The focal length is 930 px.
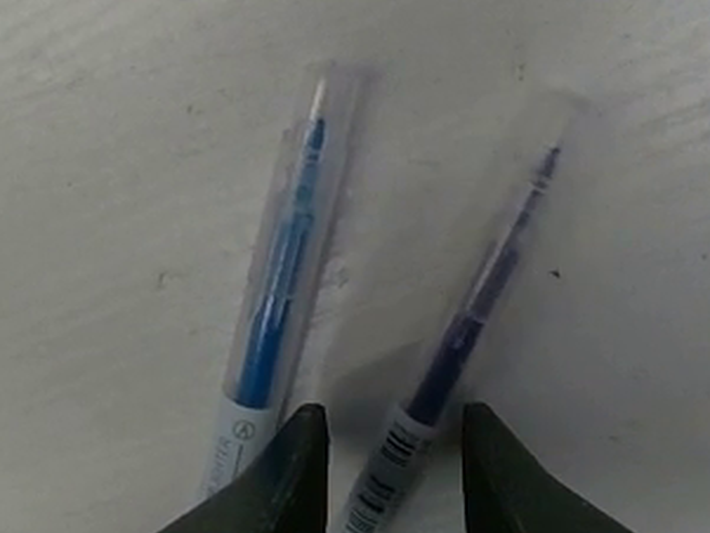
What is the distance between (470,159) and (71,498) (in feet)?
0.313

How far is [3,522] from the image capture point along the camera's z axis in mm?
173

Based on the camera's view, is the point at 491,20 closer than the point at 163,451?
Yes

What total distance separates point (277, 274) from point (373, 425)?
0.030m

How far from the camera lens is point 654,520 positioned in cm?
14.8

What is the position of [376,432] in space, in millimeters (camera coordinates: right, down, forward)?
(4, 27, 152)

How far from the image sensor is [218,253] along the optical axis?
0.476ft

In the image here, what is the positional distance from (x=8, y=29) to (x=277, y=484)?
0.257 feet

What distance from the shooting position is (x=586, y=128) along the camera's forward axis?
0.128 metres

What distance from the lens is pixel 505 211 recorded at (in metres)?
0.134

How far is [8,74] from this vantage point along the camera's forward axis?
0.140m

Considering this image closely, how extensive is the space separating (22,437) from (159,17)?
0.259ft

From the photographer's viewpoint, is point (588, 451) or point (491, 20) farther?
point (588, 451)

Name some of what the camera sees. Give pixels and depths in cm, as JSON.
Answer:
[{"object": "dark thin pen", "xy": [480, 288], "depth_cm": 13.9}]

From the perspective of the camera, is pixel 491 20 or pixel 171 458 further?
pixel 171 458

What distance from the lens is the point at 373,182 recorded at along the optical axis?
136 mm

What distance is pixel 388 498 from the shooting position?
0.155m

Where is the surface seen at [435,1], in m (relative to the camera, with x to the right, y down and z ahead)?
(0.011, -0.035, 0.125)
